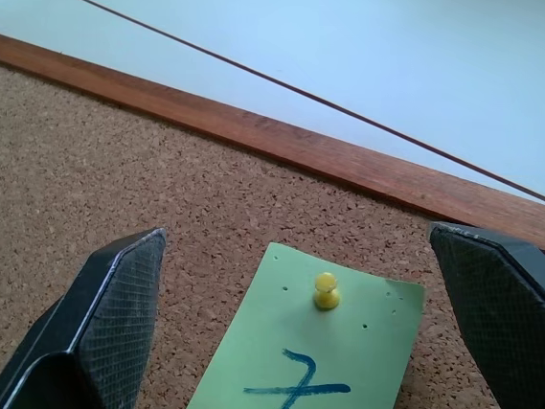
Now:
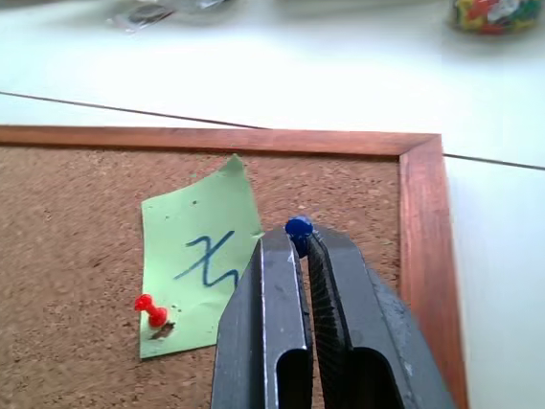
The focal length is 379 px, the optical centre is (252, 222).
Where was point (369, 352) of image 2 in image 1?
on the gripper
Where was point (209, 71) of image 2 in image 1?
[321, 23]
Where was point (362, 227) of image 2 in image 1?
hidden
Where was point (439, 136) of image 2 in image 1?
out of view
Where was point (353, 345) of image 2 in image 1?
on the gripper
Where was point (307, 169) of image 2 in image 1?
hidden
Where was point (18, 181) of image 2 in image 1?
[61, 145]
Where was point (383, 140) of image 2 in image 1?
out of view
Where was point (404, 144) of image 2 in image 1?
out of view
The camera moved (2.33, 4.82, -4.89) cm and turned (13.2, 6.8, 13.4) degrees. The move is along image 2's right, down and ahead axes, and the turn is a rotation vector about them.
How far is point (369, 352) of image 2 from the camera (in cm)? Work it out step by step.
Match in image 1: it moves with the camera, so can't triangulate
Depth ≈ 5.8 cm
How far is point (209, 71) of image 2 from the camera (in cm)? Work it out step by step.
Match in image 1: (321, 23)
Lens distortion: small
Corrected for the turn = (321, 23) rotated by (-13.2, -6.8, -13.4) degrees = (238, 120)
Disparity in y = 120 - 71 = 49 px
Pixels from centre = 120 - 222 = -102 px
Depth = (focal length × move down - pixels from centre × move ahead) / disparity = (379 × 4.82 - (-102) × (-4.89)) / 49 = (1826.78 - 498.78) / 49 = 1328 / 49 = 27.1 cm
